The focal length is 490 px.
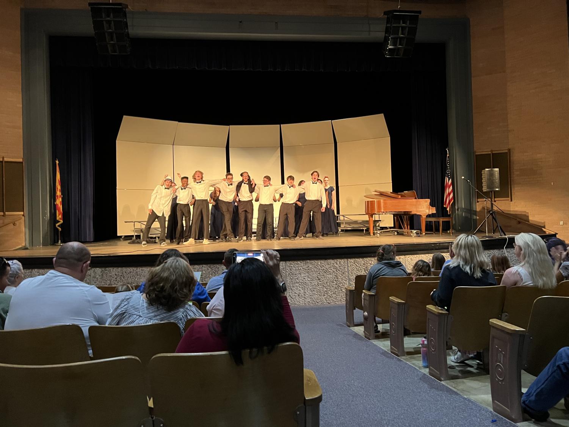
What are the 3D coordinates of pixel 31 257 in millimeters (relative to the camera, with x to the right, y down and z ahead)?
(-3634, 628, 7016)

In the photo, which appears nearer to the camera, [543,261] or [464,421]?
[464,421]

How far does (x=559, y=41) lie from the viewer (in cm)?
1052

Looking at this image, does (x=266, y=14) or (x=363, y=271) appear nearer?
(x=363, y=271)

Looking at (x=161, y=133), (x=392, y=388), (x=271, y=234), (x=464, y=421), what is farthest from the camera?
(x=161, y=133)

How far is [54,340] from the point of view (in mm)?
2076

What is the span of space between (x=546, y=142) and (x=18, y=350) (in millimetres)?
11121

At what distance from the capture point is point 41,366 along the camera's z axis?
152cm

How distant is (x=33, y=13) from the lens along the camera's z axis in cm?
1023

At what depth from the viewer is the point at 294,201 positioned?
10578 millimetres

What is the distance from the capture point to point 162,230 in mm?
9906

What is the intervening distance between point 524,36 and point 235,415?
1179 cm

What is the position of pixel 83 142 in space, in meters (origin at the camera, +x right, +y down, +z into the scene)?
(-4.59, -1.63, 11.18)

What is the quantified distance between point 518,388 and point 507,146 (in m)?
9.71

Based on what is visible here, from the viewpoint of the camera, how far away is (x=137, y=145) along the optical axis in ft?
42.5

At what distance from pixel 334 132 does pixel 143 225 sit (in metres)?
5.96

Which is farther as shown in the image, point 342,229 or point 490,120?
point 342,229

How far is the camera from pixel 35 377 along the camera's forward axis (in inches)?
59.7

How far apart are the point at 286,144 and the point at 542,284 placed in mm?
11480

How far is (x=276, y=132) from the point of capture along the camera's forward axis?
14.3 meters

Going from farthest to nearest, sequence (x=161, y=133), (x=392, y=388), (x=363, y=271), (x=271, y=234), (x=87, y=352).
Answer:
1. (x=161, y=133)
2. (x=271, y=234)
3. (x=363, y=271)
4. (x=392, y=388)
5. (x=87, y=352)

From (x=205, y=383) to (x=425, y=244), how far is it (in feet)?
21.8

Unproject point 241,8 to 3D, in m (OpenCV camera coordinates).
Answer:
(-0.94, -4.47, 10.68)
